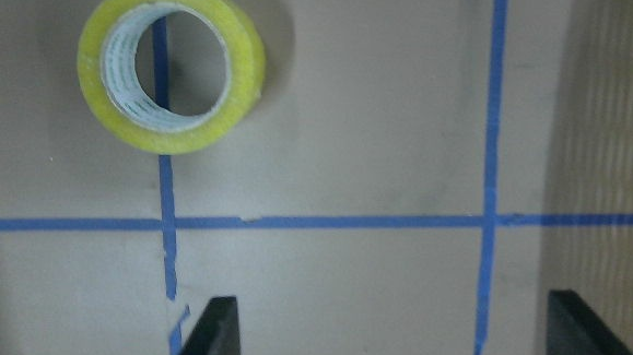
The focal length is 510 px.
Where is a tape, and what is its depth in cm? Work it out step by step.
Location: (117, 99)
Endpoints: (105, 126), (230, 2)
Size in pixels = sqrt((230 - 105)^2 + (126 - 2)^2) = 176 px
Actual size: about 11.4 cm
Distance = focal length * actual size / size in pixels = 510 * 11.4 / 176 = 33.0 cm
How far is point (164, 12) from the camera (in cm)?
34.5
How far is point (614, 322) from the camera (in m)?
0.406
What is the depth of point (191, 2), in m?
0.312
